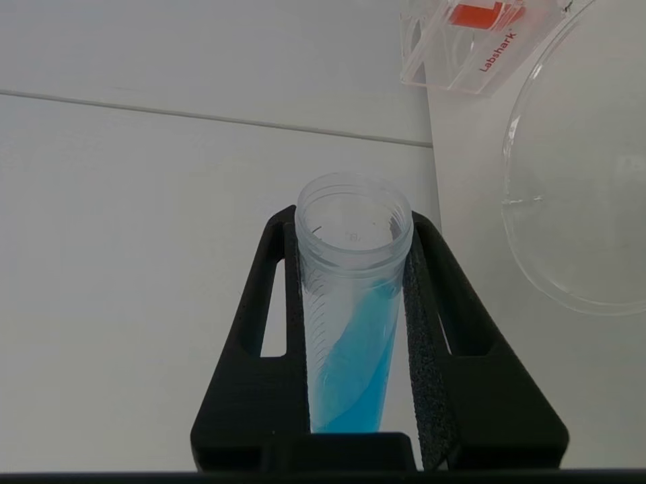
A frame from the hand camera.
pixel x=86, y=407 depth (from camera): 12.0 inches
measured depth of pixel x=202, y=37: 16.7 inches
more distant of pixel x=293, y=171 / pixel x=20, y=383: pixel x=293, y=171
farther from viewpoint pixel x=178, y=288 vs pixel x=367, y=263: pixel x=178, y=288
